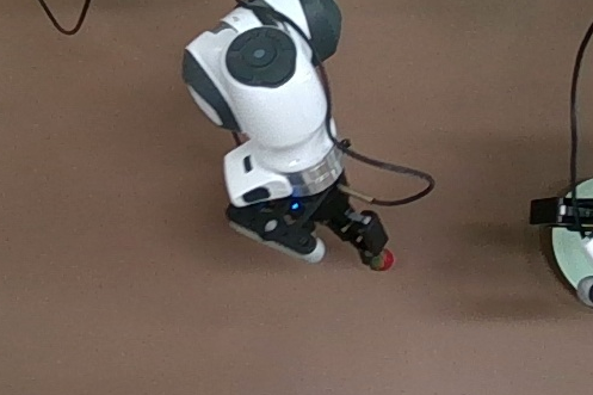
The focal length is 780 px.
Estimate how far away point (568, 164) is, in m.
1.124
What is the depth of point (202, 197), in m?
1.115
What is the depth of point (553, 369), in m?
1.035
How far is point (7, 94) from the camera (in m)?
1.166
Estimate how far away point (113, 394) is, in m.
1.029
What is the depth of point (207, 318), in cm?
106.1
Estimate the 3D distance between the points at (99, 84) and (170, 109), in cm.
11.5
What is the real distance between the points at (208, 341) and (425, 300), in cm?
30.2
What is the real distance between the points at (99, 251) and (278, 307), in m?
0.262
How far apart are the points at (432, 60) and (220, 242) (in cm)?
43.1
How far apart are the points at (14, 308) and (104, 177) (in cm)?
22.2
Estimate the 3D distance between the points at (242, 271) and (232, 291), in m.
0.033
